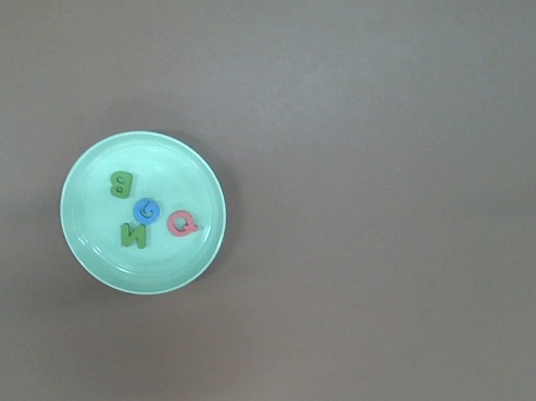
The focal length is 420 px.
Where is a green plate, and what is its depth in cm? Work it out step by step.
Location: (141, 198)
Edges: (61, 212), (225, 212)
Size in pixels = 225 - 61 = 164 px
True size: about 19.8 cm
Depth = focal length * true size / size in pixels = 420 * 19.8 / 164 = 50.7 cm
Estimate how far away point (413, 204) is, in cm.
52.3
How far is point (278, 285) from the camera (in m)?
0.555
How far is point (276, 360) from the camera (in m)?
0.586
